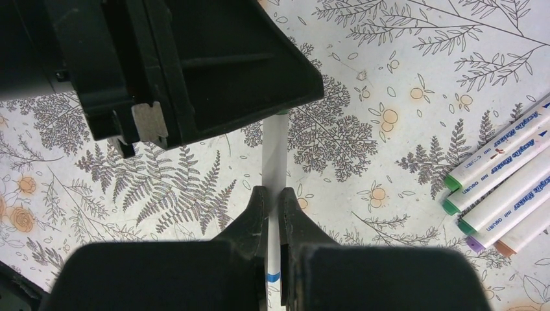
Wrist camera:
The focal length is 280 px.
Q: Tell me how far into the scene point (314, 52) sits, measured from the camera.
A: 21.0cm.
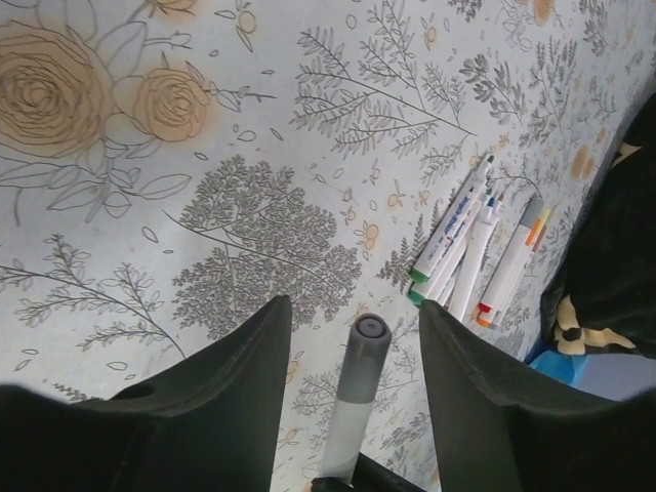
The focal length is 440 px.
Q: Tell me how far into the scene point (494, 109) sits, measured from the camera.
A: 31.4cm.
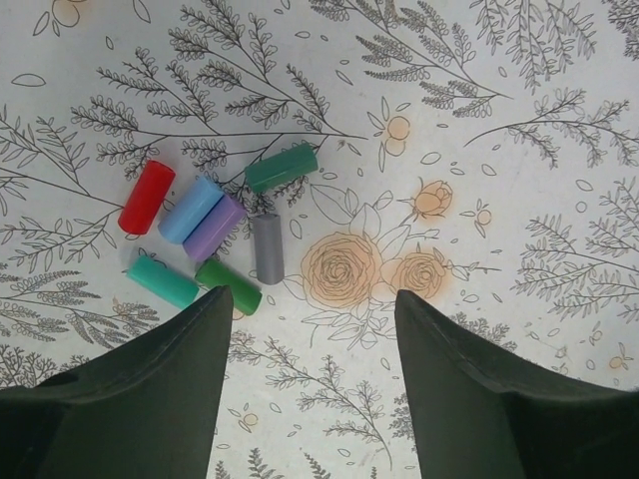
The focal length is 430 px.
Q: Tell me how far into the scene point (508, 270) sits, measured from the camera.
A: 22.5cm.
